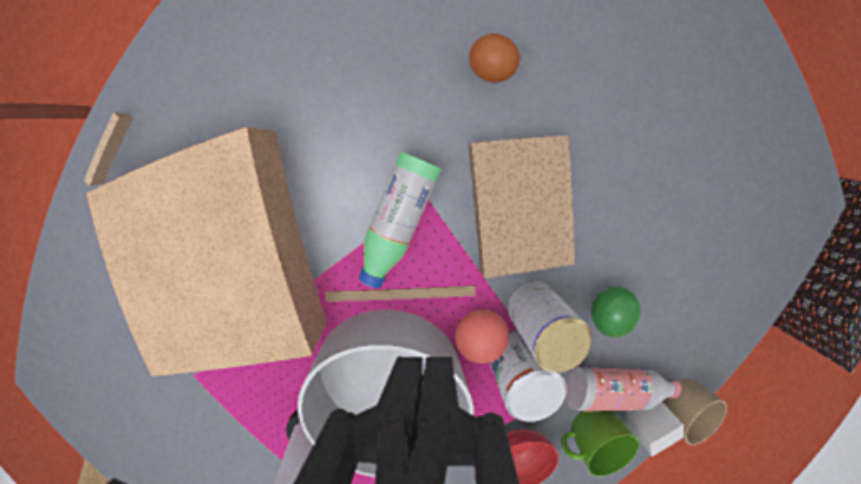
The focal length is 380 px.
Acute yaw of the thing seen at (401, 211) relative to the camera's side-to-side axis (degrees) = 67
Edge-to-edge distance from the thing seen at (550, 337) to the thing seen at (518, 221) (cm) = 2.2
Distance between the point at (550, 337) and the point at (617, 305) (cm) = 13.3
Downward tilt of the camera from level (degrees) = 76
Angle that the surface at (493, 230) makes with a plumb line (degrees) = 90
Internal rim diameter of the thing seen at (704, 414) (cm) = 8.7
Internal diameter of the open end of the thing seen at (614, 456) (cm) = 8.5
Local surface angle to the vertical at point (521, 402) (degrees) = 90
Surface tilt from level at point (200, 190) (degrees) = 0
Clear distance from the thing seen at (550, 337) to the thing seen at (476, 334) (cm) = 1.0
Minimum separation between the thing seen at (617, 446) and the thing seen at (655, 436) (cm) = 1.9
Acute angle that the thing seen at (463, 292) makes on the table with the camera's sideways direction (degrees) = 1
